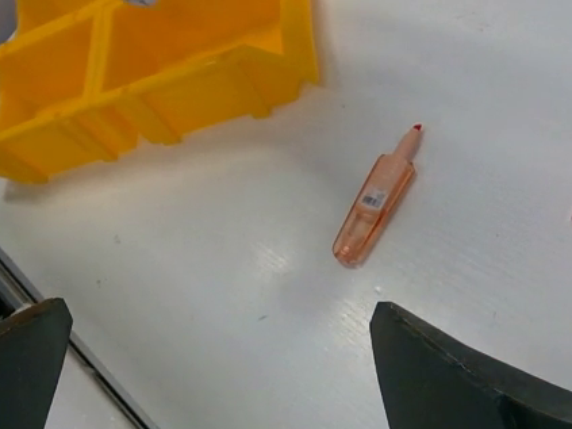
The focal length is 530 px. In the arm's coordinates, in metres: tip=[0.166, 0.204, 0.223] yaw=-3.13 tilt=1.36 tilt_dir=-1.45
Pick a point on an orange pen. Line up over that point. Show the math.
Orange pen: pixel (375, 207)
Where the gripper would land: (385, 417)
Error right in the picture ≈ 0.011 m
Error up in the picture ≈ 0.134 m
Picture right, in the arm's axes = (cos(yaw), sin(yaw)) = (cos(-3.13), sin(-3.13)) = (-1.000, -0.012)
Picture up, in the arm's axes = (-sin(yaw), cos(yaw)) = (0.012, -1.000)
Move = error right · picture right + error up · picture up = 0.011 · (-1.000, -0.012) + 0.134 · (0.012, -1.000) = (-0.009, -0.134) m
New position = tip + move = (0.166, 0.204) + (-0.009, -0.134) = (0.157, 0.070) m
Length of the move = √((-0.009)² + (-0.134)²) = 0.134 m
Already lined up (within 0.02 m)? 0.134 ≥ 0.02, so no
